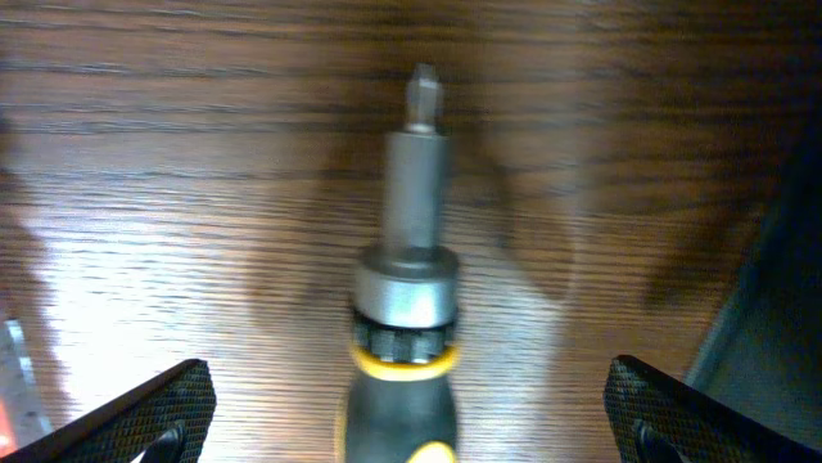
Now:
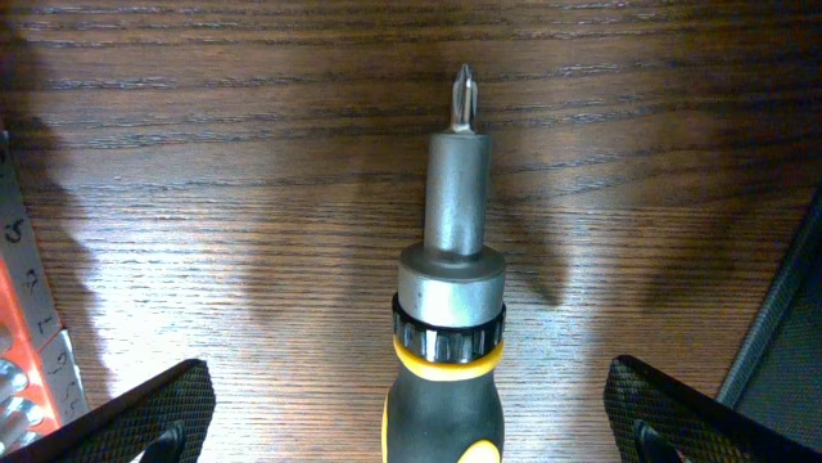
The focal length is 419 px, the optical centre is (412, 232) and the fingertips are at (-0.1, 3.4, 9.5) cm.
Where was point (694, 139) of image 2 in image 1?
[654, 149]
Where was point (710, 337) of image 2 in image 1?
[667, 344]
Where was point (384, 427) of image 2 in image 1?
[343, 427]
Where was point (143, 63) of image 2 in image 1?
[97, 48]
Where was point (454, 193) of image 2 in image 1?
[410, 193]
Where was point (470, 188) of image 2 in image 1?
[426, 189]
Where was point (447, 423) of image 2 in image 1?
[400, 424]
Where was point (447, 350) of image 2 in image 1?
[402, 351]
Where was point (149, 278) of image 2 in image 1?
[102, 269]
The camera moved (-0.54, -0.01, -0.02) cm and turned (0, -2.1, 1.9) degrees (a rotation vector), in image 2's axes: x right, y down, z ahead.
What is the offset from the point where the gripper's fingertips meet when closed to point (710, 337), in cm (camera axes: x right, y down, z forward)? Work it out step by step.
In image 1: (667, 344)
Lens distortion: small
With the camera's turn undone = (667, 344) rotated by (0, 2.1, -1.9) degrees = (692, 338)
Shift in x = 692 - 710 = -18 px
Pixels from centre = 692 - 412 = 280 px
Depth = (focal length · move right - pixels from centre · move ahead) / shift = (419 · (-0.54) - 280 · (-0.02)) / (-18) = (-226.26 - (-5.6)) / (-18) = -220.66 / (-18) = 12.3 cm
Right of the camera = (x - centre x) · depth / focal length = (710 - 412) · 12.3 / 419 = 8.7 cm
Down from the camera = (y - centre y) · depth / focal length = (337 - 232) · 12.3 / 419 = 3.1 cm
Offset = (right, down, depth) - fingertips = (8.7, 3.1, 12.3) - (-0.1, 3.4, 9.5) = (8.8, -0.3, 2.8) cm
Between the fingers? no
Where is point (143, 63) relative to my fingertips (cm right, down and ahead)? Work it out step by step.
In image 1: (97, 48)
Lens distortion: small
With the camera's turn undone = (97, 48) rotated by (0, 2.1, -1.9) degrees = (115, 63)
Shift in x = 115 - 143 = -28 px
Pixels from centre = 115 - 412 = -297 px
Depth = (focal length · move right - pixels from centre · move ahead) / shift = (419 · (-0.54) - (-297) · (-0.02)) / (-28) = (-226.26 - 5.94) / (-28) = -232.2 / (-28) = 8.3 cm
Right of the camera = (x - centre x) · depth / focal length = (143 - 412) · 8.3 / 419 = -5.3 cm
Down from the camera = (y - centre y) · depth / focal length = (63 - 232) · 8.3 / 419 = -3.3 cm
Offset = (right, down, depth) - fingertips = (-5.3, -3.3, 8.3) - (-0.1, 3.4, 9.5) = (-5.2, -6.7, -1.2) cm
Between the fingers? no
